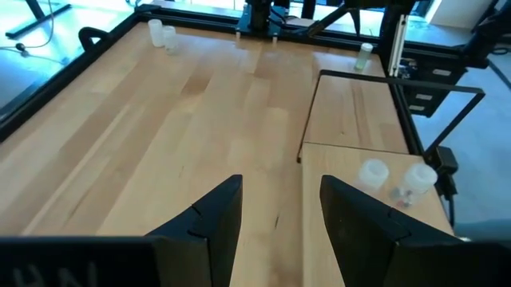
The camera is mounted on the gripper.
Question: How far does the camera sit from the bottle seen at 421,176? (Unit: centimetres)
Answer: 31.9

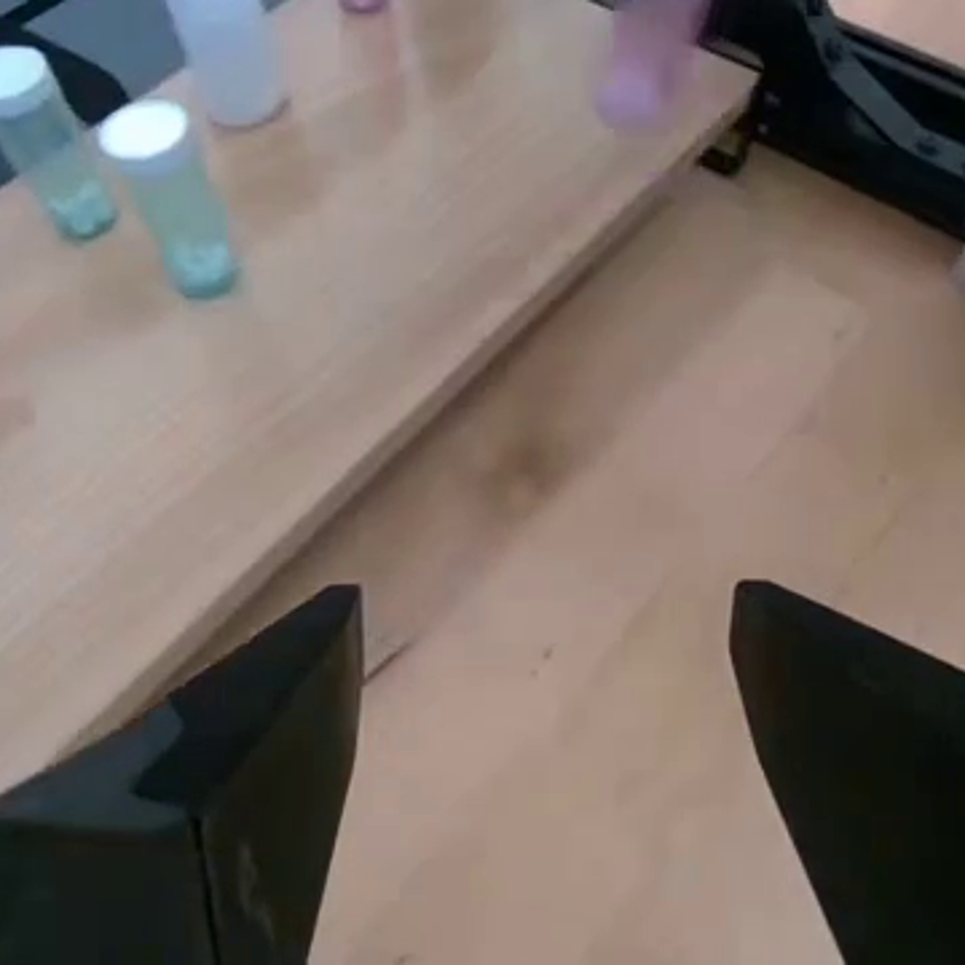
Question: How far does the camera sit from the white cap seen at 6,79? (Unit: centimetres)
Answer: 26.8

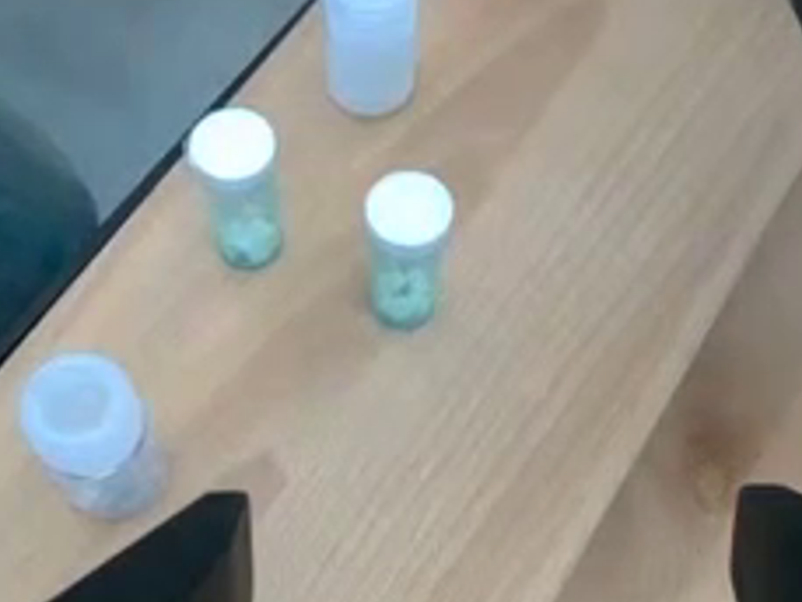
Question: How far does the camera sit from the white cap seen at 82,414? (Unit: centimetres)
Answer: 30.9

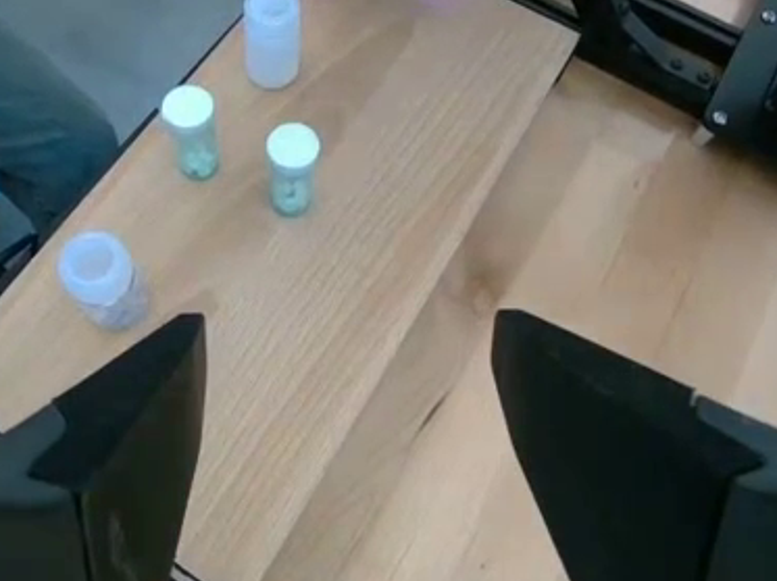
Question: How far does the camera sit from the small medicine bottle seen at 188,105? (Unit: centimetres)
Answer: 34.5

